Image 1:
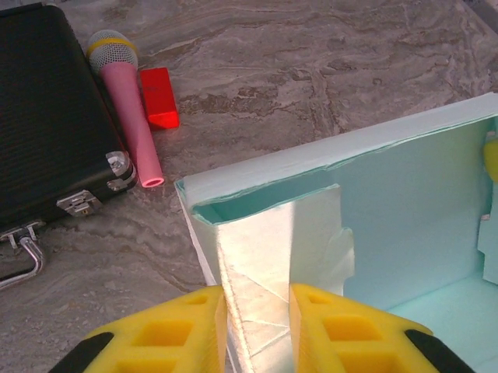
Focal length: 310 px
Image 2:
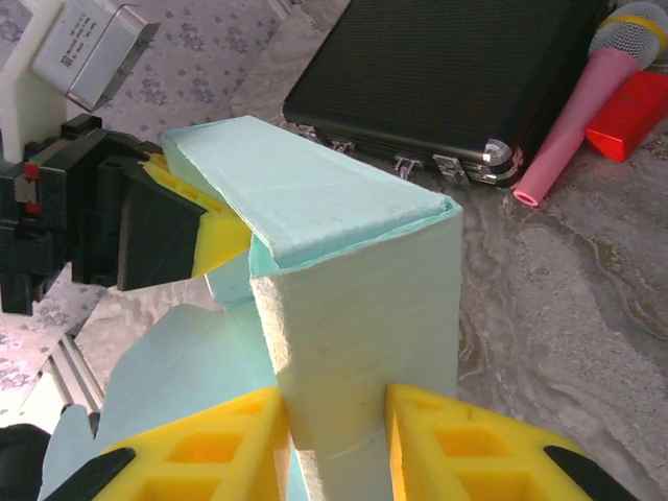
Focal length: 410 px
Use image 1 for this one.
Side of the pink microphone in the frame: left.
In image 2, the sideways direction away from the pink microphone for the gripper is left.
